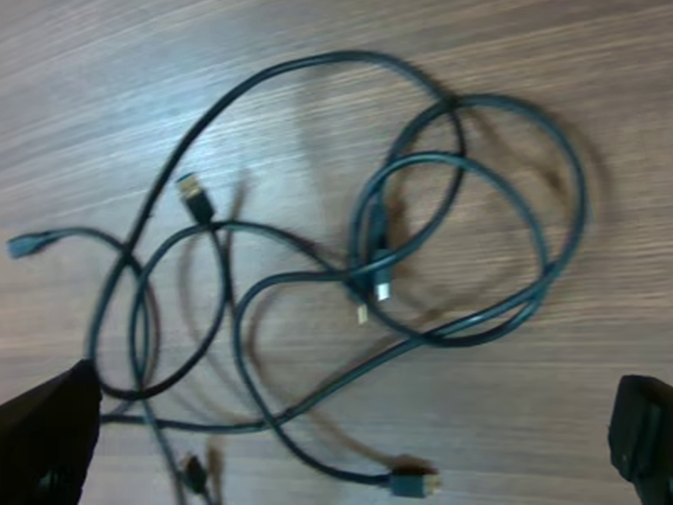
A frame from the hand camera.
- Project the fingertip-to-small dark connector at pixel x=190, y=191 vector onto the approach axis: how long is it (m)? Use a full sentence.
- Along the tool axis, the small dark connector at pixel x=190, y=191 sits beyond the tool tip by 0.254 metres.
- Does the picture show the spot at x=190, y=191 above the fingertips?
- Yes.
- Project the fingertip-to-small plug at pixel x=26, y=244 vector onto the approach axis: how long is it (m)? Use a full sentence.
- Along the tool axis, the small plug at pixel x=26, y=244 sits beyond the tool tip by 0.287 metres.
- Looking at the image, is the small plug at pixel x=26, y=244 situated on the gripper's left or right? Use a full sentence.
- To line up with the small plug at pixel x=26, y=244, the gripper must shift left.
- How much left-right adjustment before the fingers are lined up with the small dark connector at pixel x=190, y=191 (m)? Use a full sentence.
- To line the gripper up with the small dark connector at pixel x=190, y=191, it needs to move 0.114 metres left.
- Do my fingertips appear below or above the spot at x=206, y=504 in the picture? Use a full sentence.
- In the picture, the fingertips are above the spot at x=206, y=504.
